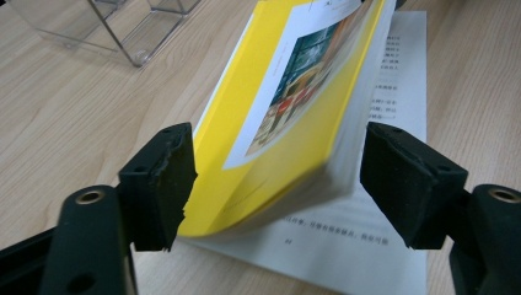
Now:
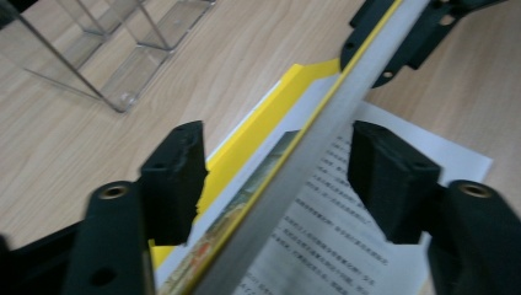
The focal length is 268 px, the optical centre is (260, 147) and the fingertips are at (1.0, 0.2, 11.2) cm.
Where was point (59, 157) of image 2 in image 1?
[72, 109]
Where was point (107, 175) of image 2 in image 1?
[122, 122]
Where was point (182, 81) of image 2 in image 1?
[197, 41]
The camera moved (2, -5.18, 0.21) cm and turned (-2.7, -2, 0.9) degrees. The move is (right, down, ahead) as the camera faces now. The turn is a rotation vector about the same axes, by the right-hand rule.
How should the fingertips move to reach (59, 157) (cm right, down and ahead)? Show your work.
Same point in image 1: (72, 109)
Lens distortion: small
With the camera's turn undone = (72, 109) rotated by (2.7, 2, -0.9) degrees = (84, 100)
Shift in y = 100 - 157 = -57 px
Pixels from centre = 100 - 147 = -47 px
Depth = (focal length × move down - pixels from centre × move ahead) / shift = (268 × (-5.18) - (-47) × 0.21) / (-57) = (-1388.24 - (-9.87)) / (-57) = -1378.37 / (-57) = 24.2 cm
Right of the camera ≈ -18.4 cm
Down from the camera ≈ 0.9 cm
Offset = (right, down, depth) - fingertips = (-18.4, 0.9, 24.2) - (1.0, 0.2, 11.2) = (-19.4, 0.7, 13.0) cm
Would the fingertips close on that exact spot? no
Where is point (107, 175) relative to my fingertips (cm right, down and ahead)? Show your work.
Same point in image 1: (122, 122)
Lens distortion: small
With the camera's turn undone = (122, 122) rotated by (2.7, 2, -0.9) degrees = (132, 112)
Shift in y = 112 - 175 = -63 px
Pixels from centre = 112 - 147 = -35 px
Depth = (focal length × move down - pixels from centre × move ahead) / shift = (268 × (-5.18) - (-35) × 0.21) / (-63) = (-1388.24 - (-7.35)) / (-63) = -1380.89 / (-63) = 21.9 cm
Right of the camera = (x - centre x) × depth / focal length = (107 - 260) × 21.9 / 268 = -12.5 cm
Down from the camera = (y - centre y) × depth / focal length = (175 - 147) × 21.9 / 268 = 2.3 cm
Offset = (right, down, depth) - fingertips = (-12.5, 2.3, 21.9) - (1.0, 0.2, 11.2) = (-13.5, 2.1, 10.7) cm
Would the fingertips close on that exact spot? no
